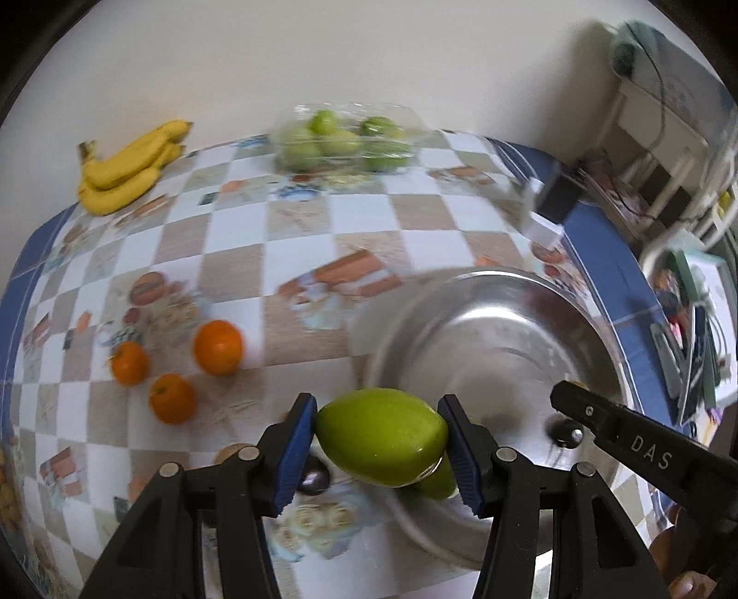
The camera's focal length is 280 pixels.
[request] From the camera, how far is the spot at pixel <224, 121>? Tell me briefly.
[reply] Somewhere near 31.4 centimeters.
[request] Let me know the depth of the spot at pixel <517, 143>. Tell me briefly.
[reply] Roughly 42.6 centimeters.
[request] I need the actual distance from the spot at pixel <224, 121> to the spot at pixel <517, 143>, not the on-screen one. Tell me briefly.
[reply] 53.4 centimeters
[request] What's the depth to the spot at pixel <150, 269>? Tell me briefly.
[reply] It's roughly 22.4 centimeters from the lens.
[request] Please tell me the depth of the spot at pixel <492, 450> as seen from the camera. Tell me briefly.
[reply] Depth: 7.6 centimeters.
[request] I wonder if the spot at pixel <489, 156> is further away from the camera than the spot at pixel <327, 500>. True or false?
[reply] true
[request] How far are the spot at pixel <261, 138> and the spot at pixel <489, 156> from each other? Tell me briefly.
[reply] roughly 36.3 centimeters
